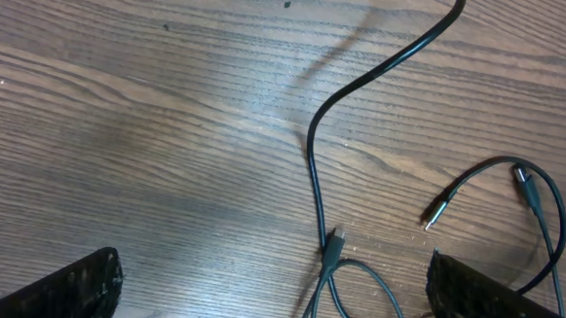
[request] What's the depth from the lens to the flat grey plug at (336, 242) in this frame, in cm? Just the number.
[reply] 25.5
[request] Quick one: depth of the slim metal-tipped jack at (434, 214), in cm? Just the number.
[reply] 26.9
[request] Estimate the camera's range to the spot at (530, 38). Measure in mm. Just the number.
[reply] 264
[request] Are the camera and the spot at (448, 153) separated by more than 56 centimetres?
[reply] Nope.
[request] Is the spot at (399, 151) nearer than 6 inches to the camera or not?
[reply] Nope.
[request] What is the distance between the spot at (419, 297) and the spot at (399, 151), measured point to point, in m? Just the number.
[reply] 0.136
